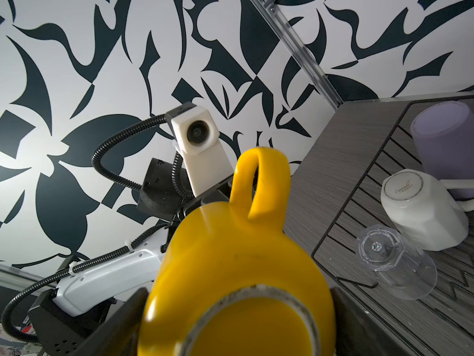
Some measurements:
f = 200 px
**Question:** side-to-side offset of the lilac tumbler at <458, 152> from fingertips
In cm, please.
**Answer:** Right 28.1 cm.

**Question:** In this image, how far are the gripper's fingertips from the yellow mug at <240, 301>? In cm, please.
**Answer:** Roughly 3.3 cm.

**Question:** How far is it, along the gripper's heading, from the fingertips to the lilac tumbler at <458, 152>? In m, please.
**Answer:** Roughly 0.189 m.

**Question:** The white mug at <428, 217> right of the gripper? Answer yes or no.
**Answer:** Yes.

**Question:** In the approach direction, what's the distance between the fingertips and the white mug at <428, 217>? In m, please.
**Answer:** Roughly 0.152 m.

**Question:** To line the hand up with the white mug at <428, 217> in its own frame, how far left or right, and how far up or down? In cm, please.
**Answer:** Right 24.0 cm; down 6.5 cm.

